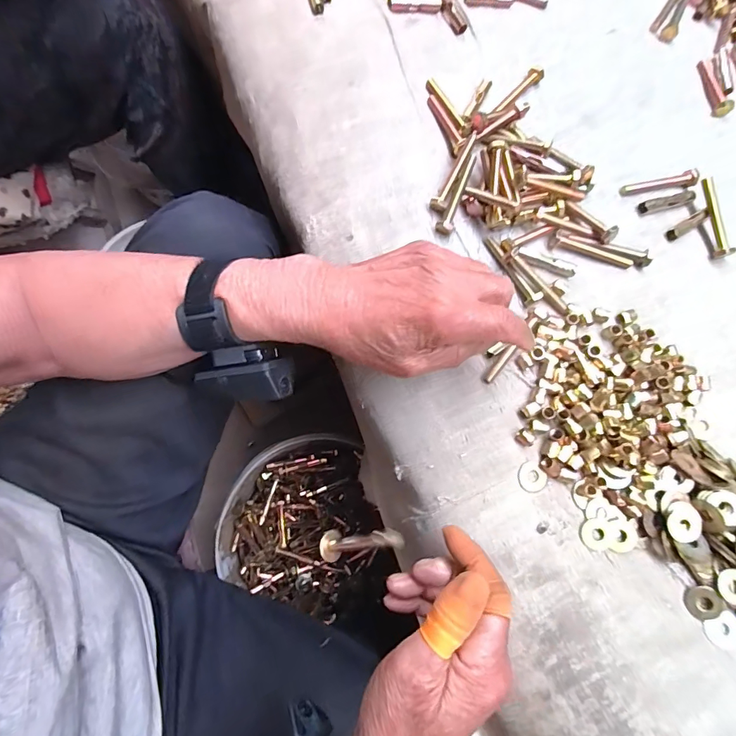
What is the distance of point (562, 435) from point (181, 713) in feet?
1.236

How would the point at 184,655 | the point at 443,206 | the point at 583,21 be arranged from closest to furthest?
1. the point at 443,206
2. the point at 184,655
3. the point at 583,21

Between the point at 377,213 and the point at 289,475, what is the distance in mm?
371

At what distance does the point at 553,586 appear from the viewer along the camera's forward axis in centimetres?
27.2

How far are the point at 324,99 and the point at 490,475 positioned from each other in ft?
1.100

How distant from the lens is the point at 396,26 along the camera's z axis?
389mm

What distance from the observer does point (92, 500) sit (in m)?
0.349

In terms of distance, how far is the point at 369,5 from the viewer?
1.262 ft

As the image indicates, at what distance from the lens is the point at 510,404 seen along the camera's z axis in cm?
30.3

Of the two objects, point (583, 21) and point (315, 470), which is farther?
point (315, 470)

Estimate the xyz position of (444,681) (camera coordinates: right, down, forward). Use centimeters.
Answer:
(3.9, 15.9, 21.1)

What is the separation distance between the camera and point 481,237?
1.118 feet

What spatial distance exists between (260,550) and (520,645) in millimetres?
355

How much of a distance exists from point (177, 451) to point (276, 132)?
295 millimetres

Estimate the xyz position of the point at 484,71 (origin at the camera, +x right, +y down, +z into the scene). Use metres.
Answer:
(0.106, -0.268, 0.375)

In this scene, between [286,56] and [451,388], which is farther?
[286,56]

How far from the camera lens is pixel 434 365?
0.847 feet

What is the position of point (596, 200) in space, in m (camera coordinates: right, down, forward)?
(0.191, -0.140, 0.346)

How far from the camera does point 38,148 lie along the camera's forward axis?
53.0 centimetres

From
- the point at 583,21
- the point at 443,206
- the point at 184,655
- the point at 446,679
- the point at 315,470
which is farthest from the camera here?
the point at 315,470

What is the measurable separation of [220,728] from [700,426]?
447 millimetres

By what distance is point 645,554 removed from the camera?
28.0cm

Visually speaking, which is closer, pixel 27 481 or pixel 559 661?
pixel 559 661
